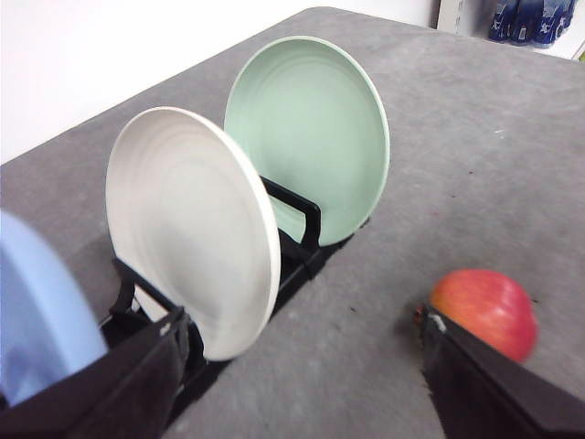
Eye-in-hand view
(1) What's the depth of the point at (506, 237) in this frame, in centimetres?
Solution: Maybe 44.5cm.
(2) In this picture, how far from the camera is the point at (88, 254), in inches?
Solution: 18.2in or so.
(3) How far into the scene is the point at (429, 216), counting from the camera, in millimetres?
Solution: It's about 475mm away.
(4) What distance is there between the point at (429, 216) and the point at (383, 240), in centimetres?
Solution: 6.5cm
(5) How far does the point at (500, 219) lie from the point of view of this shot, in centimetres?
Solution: Maybe 46.3cm.
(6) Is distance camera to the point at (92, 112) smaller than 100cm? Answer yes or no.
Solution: yes
